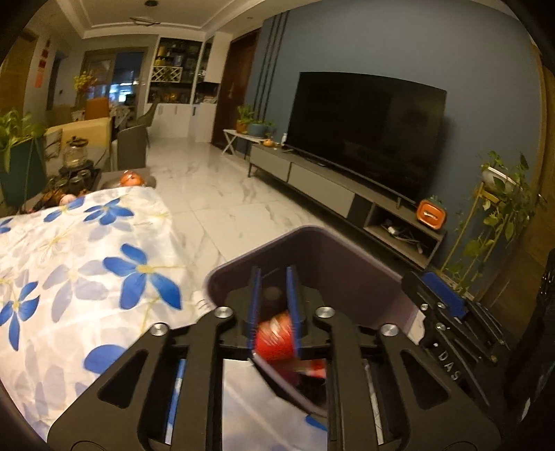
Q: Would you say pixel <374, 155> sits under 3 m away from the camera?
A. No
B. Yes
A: B
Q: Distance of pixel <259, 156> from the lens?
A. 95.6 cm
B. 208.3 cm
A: B
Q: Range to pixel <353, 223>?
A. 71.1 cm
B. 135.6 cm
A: B
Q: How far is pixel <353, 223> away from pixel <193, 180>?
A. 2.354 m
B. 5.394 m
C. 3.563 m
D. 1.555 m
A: D
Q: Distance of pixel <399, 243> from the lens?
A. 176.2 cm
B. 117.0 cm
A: B
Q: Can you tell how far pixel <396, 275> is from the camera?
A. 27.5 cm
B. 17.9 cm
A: A
